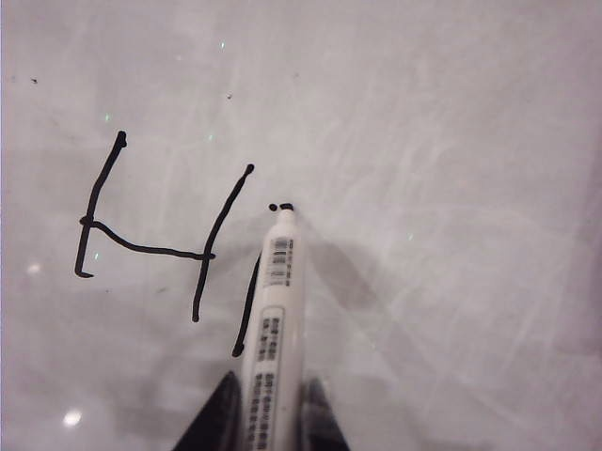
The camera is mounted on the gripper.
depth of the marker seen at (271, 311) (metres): 0.11
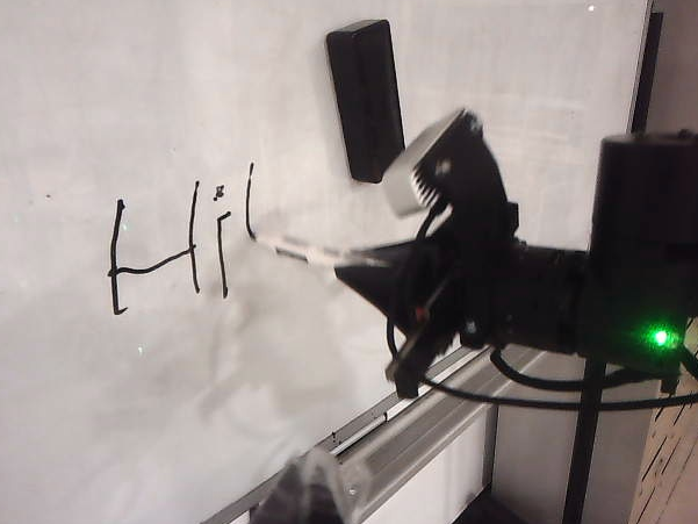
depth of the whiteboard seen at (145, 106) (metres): 0.32
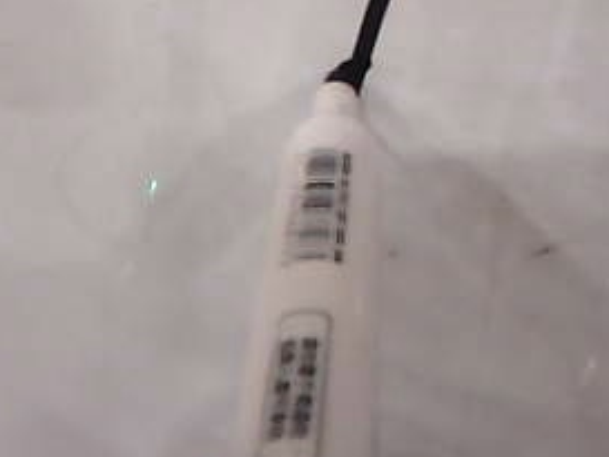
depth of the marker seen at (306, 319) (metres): 0.12
